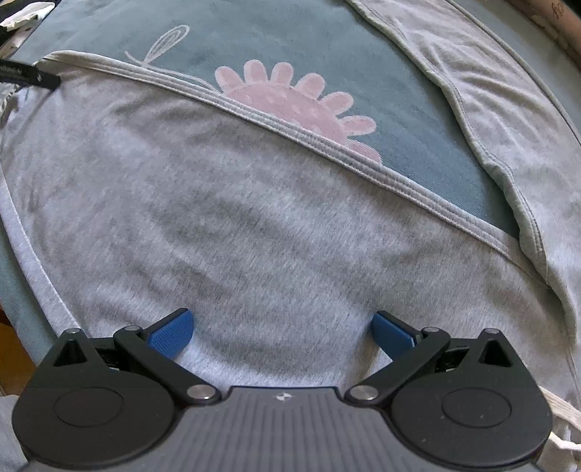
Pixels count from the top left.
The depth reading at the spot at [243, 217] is 14.7 cm.
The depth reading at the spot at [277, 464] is 3.4 cm.
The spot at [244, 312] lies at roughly 13.5 cm from the camera.
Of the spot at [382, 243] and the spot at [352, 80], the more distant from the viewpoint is the spot at [352, 80].
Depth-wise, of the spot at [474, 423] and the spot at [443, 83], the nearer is the spot at [474, 423].
